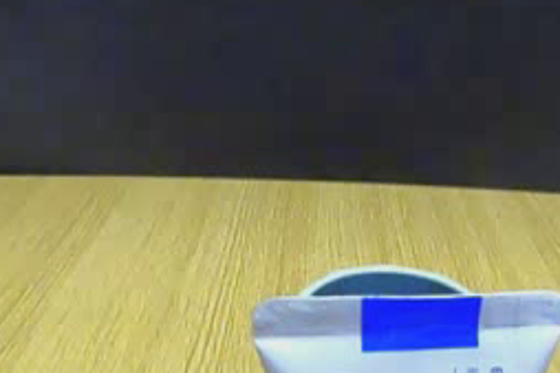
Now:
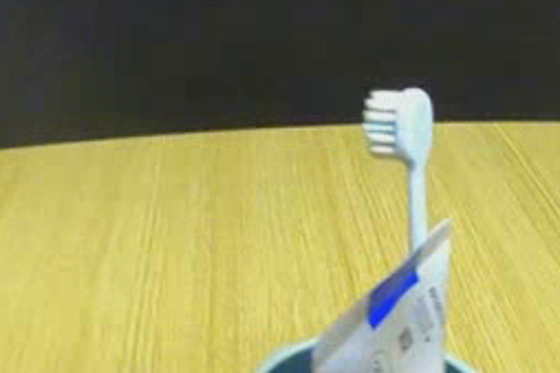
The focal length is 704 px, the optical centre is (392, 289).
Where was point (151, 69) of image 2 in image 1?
[242, 120]
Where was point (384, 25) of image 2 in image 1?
[435, 97]
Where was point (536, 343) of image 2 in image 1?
hidden
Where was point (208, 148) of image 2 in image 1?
[282, 191]
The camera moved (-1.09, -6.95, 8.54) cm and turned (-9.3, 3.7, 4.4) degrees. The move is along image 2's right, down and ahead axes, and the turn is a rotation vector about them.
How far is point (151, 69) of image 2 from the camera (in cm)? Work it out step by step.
Match in image 1: (242, 120)
Lens distortion: too large to triangulate
Estimated depth ≈ 45.9 cm
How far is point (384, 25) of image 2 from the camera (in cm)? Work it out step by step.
Match in image 1: (435, 97)
Lens distortion: too large to triangulate
Estimated depth ≈ 46.6 cm
